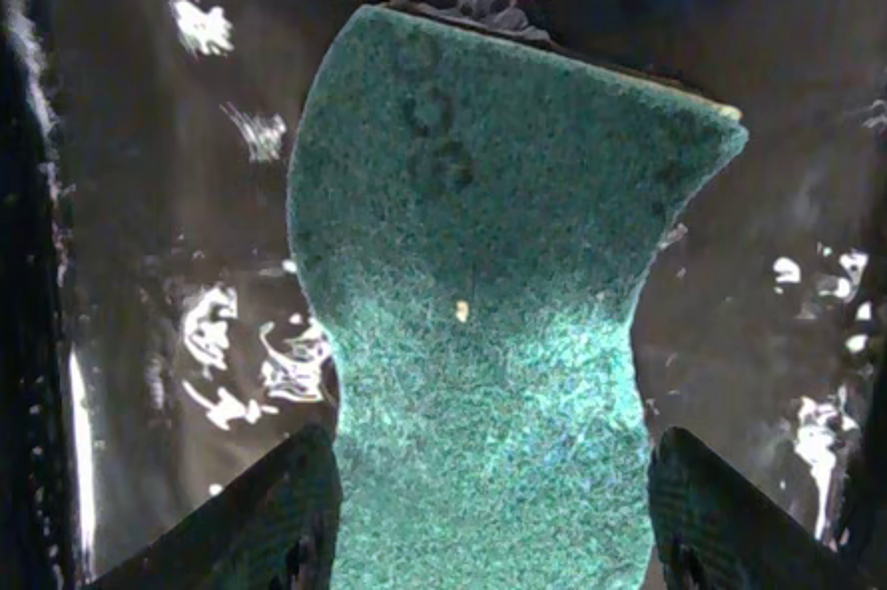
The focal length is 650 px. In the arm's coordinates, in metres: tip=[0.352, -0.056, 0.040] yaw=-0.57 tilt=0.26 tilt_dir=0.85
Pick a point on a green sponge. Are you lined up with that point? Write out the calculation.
Green sponge: pixel (501, 164)
Spot straight below the gripper: (486, 417)
Gap right in the picture ≈ 0.002 m
Gap up in the picture ≈ 0.043 m
Picture right, in the arm's axes = (cos(yaw), sin(yaw)) = (cos(-0.57), sin(-0.57)) = (0.842, -0.540)
Picture up, in the arm's axes = (-sin(yaw), cos(yaw)) = (0.540, 0.842)
Move = gap right × picture right + gap up × picture up = 0.002 × (0.842, -0.540) + 0.043 × (0.540, 0.842) = (0.025, 0.035) m
Goal = tip + move = (0.352, -0.056) + (0.025, 0.035) = (0.377, -0.021) m
Length of the move = √(0.025² + 0.035²) = 0.043 m
Lined up (within 0.02 m)? 0.043 ≥ 0.02, so no
